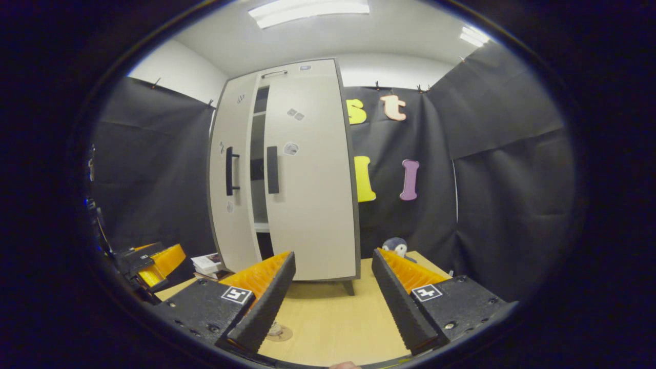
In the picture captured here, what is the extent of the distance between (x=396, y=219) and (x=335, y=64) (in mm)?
1046

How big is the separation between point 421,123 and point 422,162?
33.4 cm

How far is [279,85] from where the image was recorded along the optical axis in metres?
0.49

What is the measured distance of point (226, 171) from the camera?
1.437ft

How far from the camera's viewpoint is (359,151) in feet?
3.28

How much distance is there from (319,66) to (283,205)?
619mm

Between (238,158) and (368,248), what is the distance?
38.75 inches

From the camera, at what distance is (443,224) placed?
934 mm

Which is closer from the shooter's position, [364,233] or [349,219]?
[349,219]

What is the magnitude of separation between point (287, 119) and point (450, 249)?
4.495ft

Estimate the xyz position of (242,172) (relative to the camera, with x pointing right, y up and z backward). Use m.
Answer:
(-0.247, 0.051, -0.422)

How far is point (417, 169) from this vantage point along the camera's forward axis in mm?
972

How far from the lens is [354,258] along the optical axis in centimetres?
46.2

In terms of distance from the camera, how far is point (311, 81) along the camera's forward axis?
0.48m

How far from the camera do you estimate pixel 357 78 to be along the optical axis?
1.08 meters

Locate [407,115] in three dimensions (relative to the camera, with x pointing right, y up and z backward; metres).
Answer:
(0.562, 0.589, -0.971)

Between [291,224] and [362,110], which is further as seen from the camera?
[362,110]

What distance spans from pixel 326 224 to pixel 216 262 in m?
0.49

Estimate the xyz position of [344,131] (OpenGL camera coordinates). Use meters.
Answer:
(0.048, 0.195, -0.474)

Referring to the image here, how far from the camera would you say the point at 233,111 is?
471 millimetres

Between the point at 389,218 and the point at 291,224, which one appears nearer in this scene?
the point at 291,224
